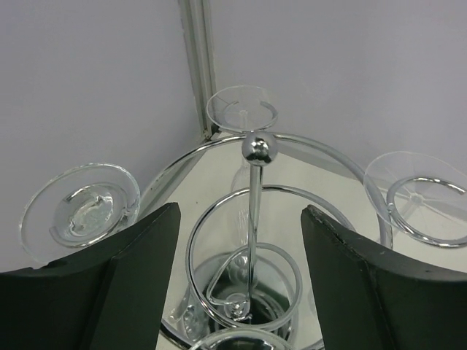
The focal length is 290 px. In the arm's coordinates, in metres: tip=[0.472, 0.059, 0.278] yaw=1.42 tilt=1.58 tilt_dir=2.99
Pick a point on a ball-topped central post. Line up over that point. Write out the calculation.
Ball-topped central post: at (260, 144)
Going straight down, the gripper lands at: (239, 212)
Gap right in the image: about 0.008 m
Gap up in the image: about -0.005 m, after correcting for the viewing angle (in raw pixels, the point is above the landing spot)
Image right, in the arm's axes = (cos(yaw), sin(yaw)) = (cos(1.42), sin(1.42)) = (0.150, 0.989)
Image up, in the arm's axes = (-sin(yaw), cos(yaw)) = (-0.989, 0.150)
Move = gap right * image right + gap up * image up = 0.008 * (0.150, 0.989) + (-0.005) * (-0.989, 0.150) = (0.006, 0.007) m
New position = tip + move = (0.472, 0.059) + (0.006, 0.007) = (0.478, 0.066) m
Distance to move = sqrt(0.006^2 + 0.007^2) = 0.009 m
Lined up to begin with (within 0.02 m)? 0.009 < 0.02, so yes
